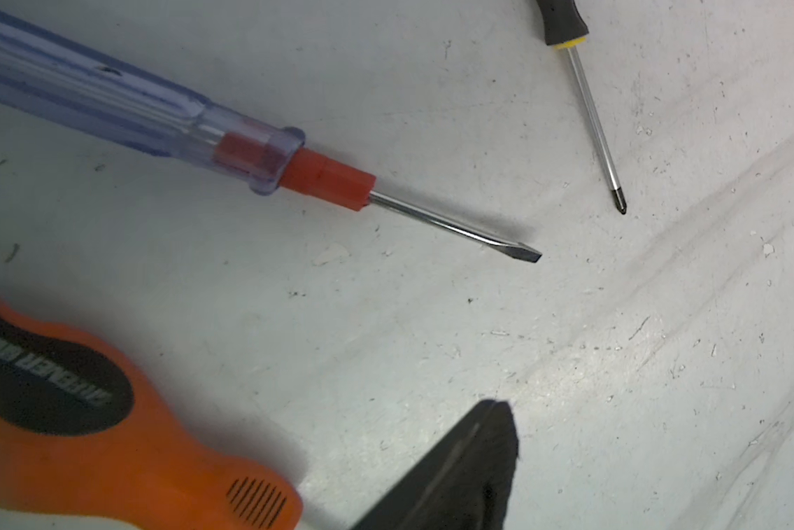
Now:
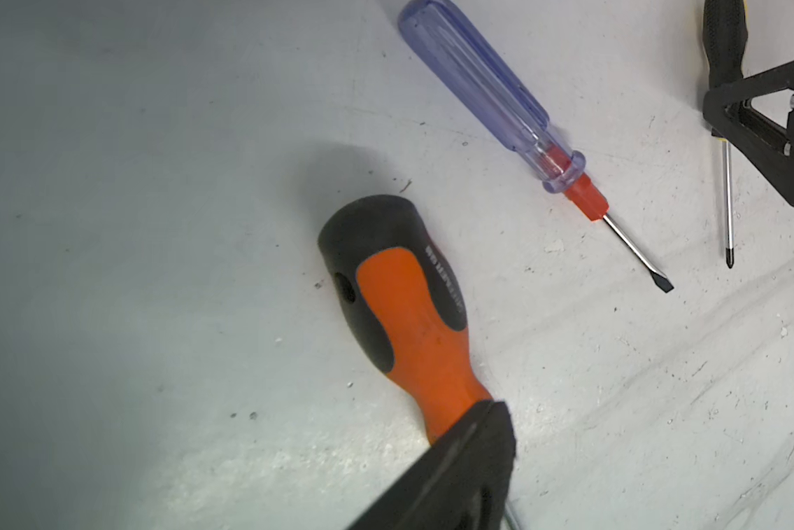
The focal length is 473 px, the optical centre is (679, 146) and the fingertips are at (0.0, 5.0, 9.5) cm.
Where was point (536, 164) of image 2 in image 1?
[216, 163]
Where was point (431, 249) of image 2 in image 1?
[5, 340]
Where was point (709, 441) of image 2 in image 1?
[679, 402]
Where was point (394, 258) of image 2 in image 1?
out of view
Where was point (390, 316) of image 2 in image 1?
out of view
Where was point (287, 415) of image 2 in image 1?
out of view
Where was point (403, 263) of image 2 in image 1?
out of view
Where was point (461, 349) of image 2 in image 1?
[139, 441]
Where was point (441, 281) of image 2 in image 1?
[33, 378]
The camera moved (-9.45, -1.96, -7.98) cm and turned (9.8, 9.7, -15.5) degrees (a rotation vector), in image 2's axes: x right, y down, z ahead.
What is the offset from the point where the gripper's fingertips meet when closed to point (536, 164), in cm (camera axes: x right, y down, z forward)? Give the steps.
Match in image 1: (216, 163)
Lens distortion: small
Corrected for the turn = (216, 163) rotated by (-9.8, -9.7, 15.5) degrees = (33, 92)
Disparity in x = 33 - 536 = -503 px
Pixels from centre = 33 - 679 = -646 px
Depth = (focal length · move right - pixels from centre · move ahead) / disparity = (473 · (-9.45) - (-646) · (-7.98)) / (-503) = (-4469.85 - 5155.08) / (-503) = -9624.93 / (-503) = 19.1 cm
Right of the camera = (x - centre x) · depth / focal length = (536 - 679) · 19.1 / 473 = -5.8 cm
Down from the camera = (y - centre y) · depth / focal length = (164 - 146) · 19.1 / 473 = 0.7 cm
From the fingertips = (right, down, depth) - fingertips = (-5.8, 0.7, 19.1) - (0.0, 5.0, 9.5) = (-5.8, -4.3, 9.6) cm
Between the fingers? no
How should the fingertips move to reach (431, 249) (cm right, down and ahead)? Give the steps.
Match in image 1: (5, 340)
Lens distortion: small
Corrected for the turn = (5, 340) rotated by (-9.8, -9.7, 15.5) degrees = (-448, 240)
Disparity in x = -448 - 431 = -879 px
Pixels from centre = -448 - 679 = -1127 px
Depth = (focal length · move right - pixels from centre · move ahead) / disparity = (473 · (-9.45) - (-1127) · (-7.98)) / (-879) = (-4469.85 - 8993.46) / (-879) = -13463.31 / (-879) = 15.3 cm
Right of the camera ≈ -8.0 cm
Down from the camera ≈ 3.2 cm
From the fingertips = (right, down, depth) - fingertips = (-8.0, 3.2, 15.3) - (0.0, 5.0, 9.5) = (-8.0, -1.8, 5.8) cm
Between the fingers? no
